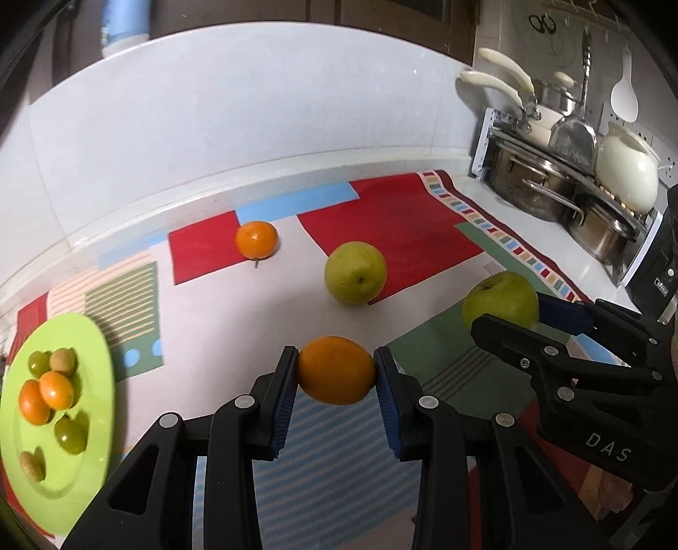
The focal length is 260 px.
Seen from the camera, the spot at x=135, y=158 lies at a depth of 0.198 m.
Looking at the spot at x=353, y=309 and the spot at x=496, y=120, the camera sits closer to the spot at x=353, y=309.
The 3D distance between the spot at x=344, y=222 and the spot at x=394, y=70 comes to 0.252 m.
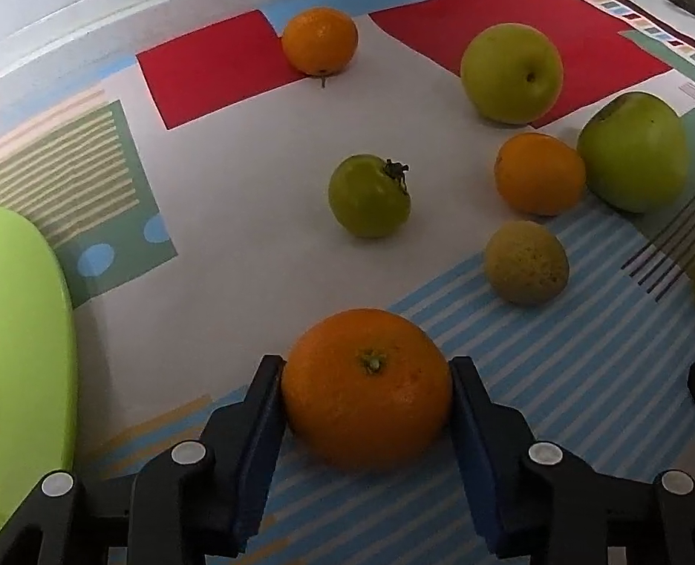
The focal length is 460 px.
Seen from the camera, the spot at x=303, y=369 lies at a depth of 0.103 m.
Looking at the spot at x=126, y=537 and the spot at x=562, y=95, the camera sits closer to the spot at x=126, y=537.
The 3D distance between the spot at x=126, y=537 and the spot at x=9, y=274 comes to 0.129 m.
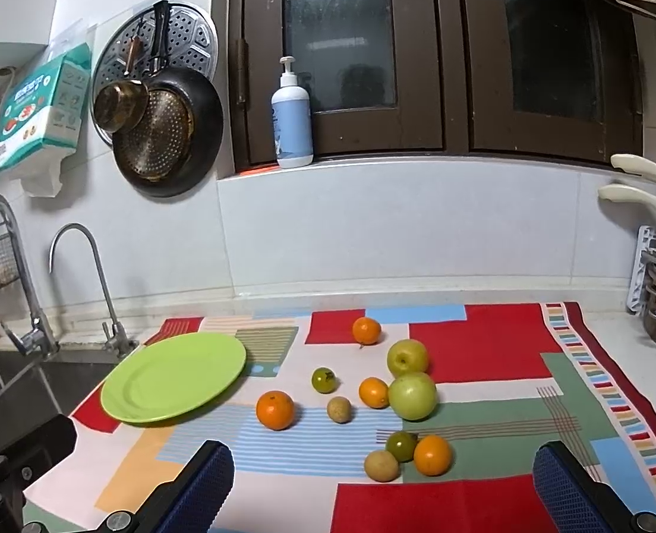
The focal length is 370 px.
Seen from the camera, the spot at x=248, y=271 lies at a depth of 0.633 m.
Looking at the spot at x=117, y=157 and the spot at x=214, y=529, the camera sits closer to the spot at x=214, y=529.
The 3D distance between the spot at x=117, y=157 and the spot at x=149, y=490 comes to 0.544 m.
